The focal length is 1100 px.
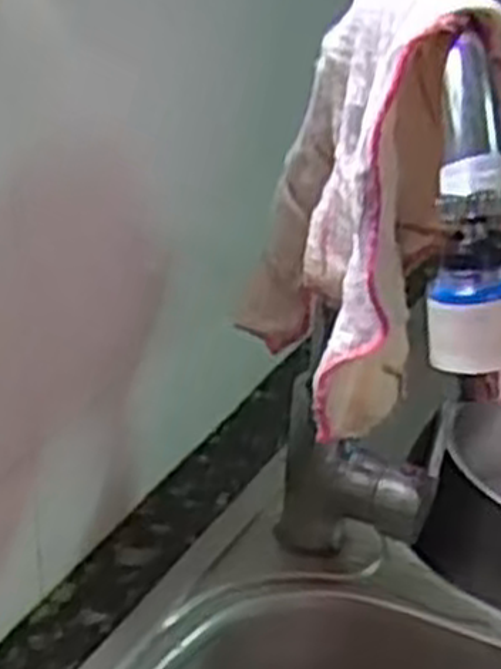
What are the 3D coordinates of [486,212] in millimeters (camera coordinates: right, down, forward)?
(88, -45, 433)

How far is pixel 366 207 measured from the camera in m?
0.474

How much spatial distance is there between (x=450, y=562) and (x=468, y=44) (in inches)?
18.61

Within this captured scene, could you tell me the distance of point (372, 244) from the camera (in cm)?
47.7

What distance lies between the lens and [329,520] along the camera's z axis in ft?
2.274

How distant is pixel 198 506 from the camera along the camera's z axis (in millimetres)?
731

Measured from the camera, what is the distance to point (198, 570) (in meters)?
0.675

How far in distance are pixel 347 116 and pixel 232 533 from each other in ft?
0.974

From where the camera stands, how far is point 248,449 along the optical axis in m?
0.785

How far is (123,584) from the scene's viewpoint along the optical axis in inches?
26.31

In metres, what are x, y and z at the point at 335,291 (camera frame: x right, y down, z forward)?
(0.041, -0.020, 0.549)

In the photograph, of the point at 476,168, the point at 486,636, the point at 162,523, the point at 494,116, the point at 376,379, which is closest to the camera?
the point at 476,168

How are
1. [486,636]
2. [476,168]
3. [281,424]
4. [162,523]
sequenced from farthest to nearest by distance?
[281,424] > [162,523] > [486,636] > [476,168]

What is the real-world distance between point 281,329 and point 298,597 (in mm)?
168

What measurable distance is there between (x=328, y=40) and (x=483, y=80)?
10.7 centimetres

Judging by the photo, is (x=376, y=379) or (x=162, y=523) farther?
(x=162, y=523)

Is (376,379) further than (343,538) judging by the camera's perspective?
No

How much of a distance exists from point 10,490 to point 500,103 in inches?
13.63

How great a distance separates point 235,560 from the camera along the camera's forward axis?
684 mm

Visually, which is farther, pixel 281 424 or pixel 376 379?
pixel 281 424

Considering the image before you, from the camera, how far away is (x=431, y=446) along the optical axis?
0.757 meters

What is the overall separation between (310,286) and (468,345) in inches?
4.70

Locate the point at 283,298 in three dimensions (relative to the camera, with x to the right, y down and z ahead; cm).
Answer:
(1.8, -1.9, 61.7)
